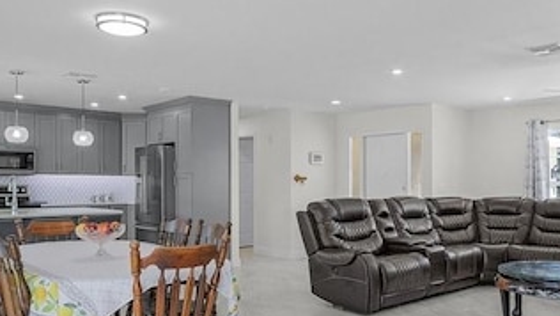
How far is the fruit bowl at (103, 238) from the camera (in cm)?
356.4
